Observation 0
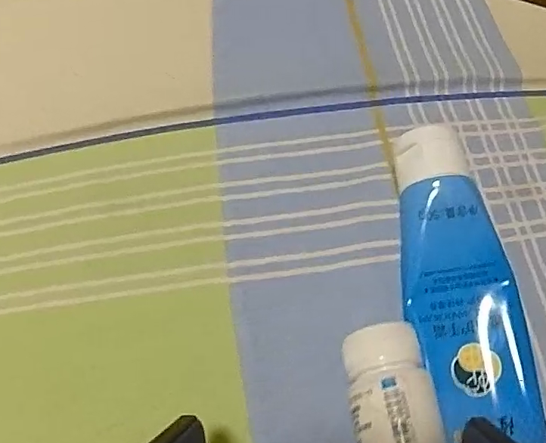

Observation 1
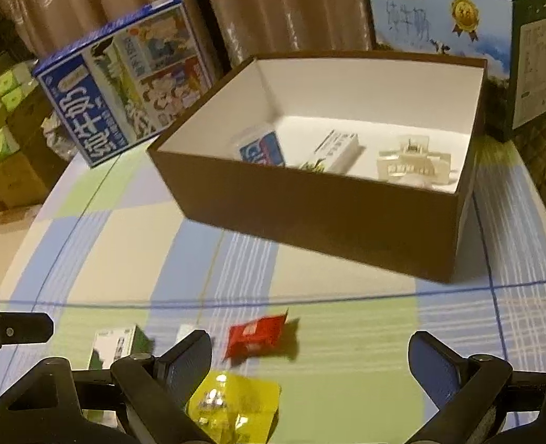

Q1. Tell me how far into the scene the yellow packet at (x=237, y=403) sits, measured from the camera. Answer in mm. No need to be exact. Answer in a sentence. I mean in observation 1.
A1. The depth is 308 mm.

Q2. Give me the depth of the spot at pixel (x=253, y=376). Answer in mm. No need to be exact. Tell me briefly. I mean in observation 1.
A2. Approximately 342 mm.

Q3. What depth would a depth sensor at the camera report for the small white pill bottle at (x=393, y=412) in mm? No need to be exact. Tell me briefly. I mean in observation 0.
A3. 154 mm, roughly.

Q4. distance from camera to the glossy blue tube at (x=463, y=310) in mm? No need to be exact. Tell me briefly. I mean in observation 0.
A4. About 184 mm from the camera.

